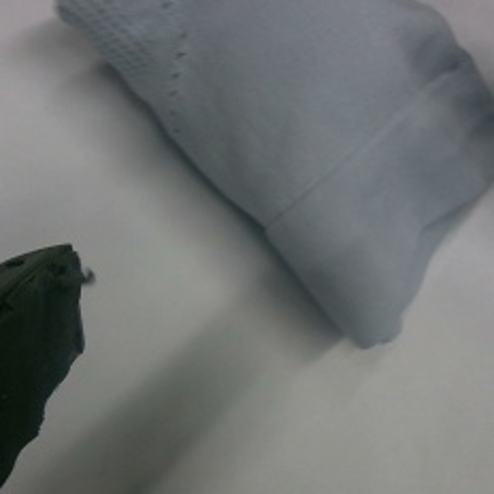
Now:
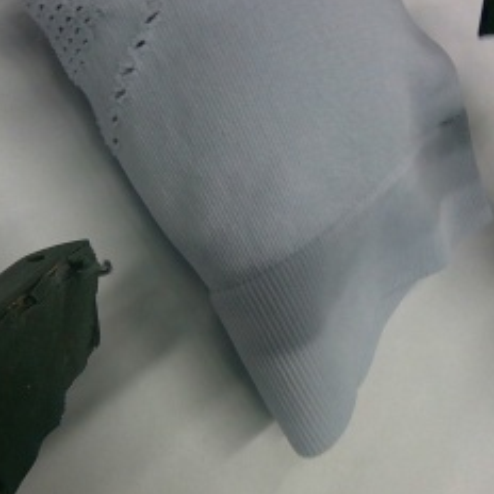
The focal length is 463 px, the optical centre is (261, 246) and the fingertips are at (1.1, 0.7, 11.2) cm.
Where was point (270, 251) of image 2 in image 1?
[301, 181]
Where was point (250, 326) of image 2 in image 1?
[299, 246]
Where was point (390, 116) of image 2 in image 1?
[382, 65]
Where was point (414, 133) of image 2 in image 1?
[415, 79]
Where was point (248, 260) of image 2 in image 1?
[285, 191]
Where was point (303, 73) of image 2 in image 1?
[299, 45]
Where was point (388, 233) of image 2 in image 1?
[407, 161]
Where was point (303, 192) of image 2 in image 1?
[317, 133]
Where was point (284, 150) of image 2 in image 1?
[295, 103]
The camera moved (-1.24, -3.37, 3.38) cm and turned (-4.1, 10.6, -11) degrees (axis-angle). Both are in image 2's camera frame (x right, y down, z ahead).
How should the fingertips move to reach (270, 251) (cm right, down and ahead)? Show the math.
Match in image 1: (301, 181)
Lens distortion: small
Without the rotation = (301, 181) rotated by (4.1, -10.6, 11) degrees = (231, 148)
Parallax in y = 148 - 251 = -103 px
Pixels from centre = 148 - 246 = -98 px
Depth = (focal length × move down - pixels from centre × move ahead) / parallax = (463 × (-3.37) - (-98) × 3.38) / (-103) = (-1560.31 - (-331.24)) / (-103) = -1229.07 / (-103) = 11.9 cm
Right of the camera = (x - centre x) × depth / focal length = (270 - 261) × 11.9 / 463 = 0.2 cm
Down from the camera = (y - centre y) × depth / focal length = (251 - 246) × 11.9 / 463 = 0.1 cm
Offset = (right, down, depth) - fingertips = (0.2, 0.1, 11.9) - (1.1, 0.7, 11.2) = (-0.9, -0.6, 0.7) cm
Would the fingertips close on that exact spot? maybe
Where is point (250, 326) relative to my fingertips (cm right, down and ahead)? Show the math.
Match in image 1: (299, 246)
Lens distortion: small
Without the rotation = (299, 246) rotated by (4.1, -10.6, 11) degrees = (216, 212)
Parallax in y = 212 - 326 = -114 px
Pixels from centre = 212 - 246 = -34 px
Depth = (focal length × move down - pixels from centre × move ahead) / parallax = (463 × (-3.37) - (-34) × 3.38) / (-114) = (-1560.31 - (-114.92)) / (-114) = -1445.39 / (-114) = 12.7 cm
Right of the camera = (x - centre x) × depth / focal length = (250 - 261) × 12.7 / 463 = -0.3 cm
Down from the camera = (y - centre y) × depth / focal length = (326 - 246) × 12.7 / 463 = 2.2 cm
Offset = (right, down, depth) - fingertips = (-0.3, 2.2, 12.7) - (1.1, 0.7, 11.2) = (-1.4, 1.5, 1.5) cm
Would the fingertips close on that exact spot? no
